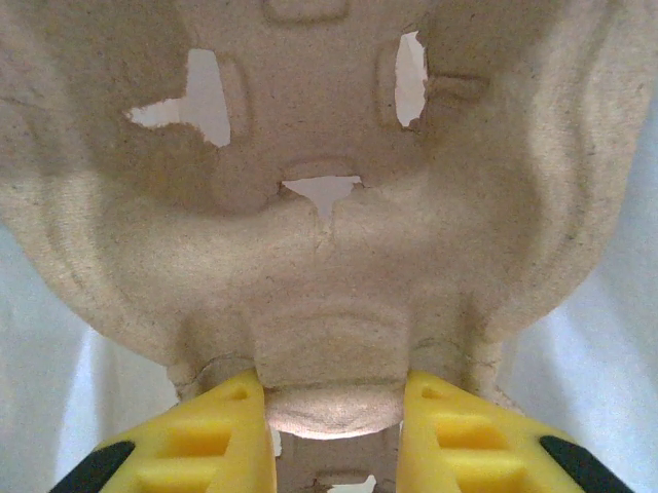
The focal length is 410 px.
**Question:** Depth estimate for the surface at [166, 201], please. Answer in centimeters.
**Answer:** 8.4

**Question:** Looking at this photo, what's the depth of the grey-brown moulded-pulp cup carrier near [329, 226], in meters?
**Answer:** 0.087

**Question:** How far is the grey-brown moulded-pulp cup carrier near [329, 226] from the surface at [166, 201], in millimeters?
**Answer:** 35

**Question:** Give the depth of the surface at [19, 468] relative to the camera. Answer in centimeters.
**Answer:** 26.3

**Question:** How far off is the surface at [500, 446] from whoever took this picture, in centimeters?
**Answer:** 6.5

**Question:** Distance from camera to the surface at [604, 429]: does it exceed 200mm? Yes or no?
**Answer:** Yes.

